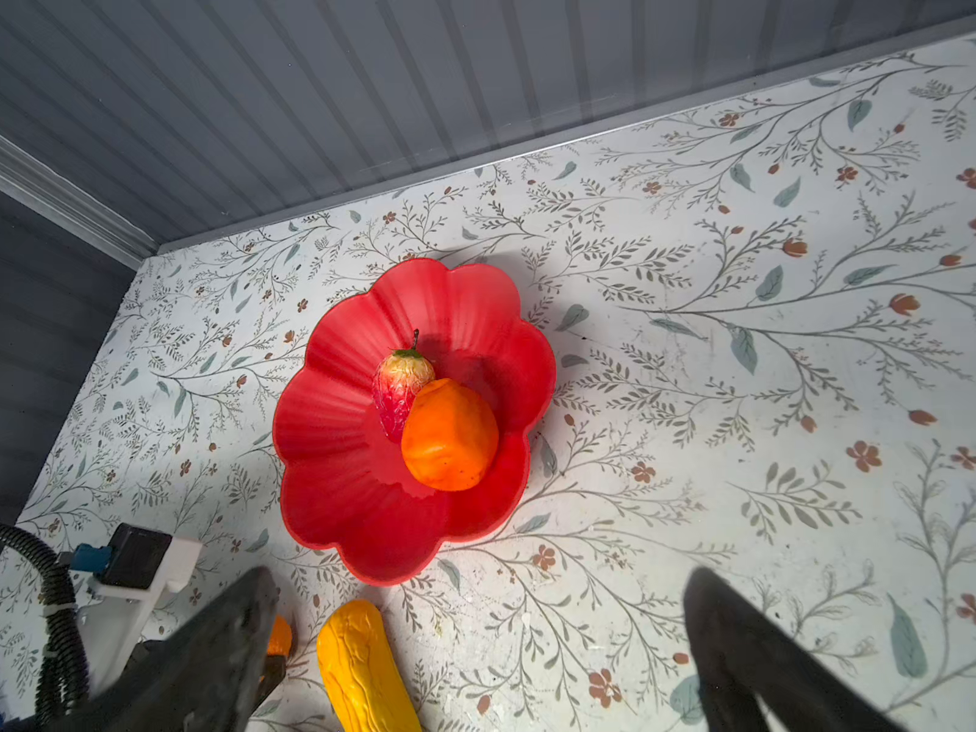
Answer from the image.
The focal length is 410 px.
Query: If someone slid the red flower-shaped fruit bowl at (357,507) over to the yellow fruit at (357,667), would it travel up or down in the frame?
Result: down
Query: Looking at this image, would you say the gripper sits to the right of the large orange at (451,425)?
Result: yep
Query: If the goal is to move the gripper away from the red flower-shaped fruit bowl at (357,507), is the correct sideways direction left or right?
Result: right
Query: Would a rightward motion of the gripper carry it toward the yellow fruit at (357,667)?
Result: nope
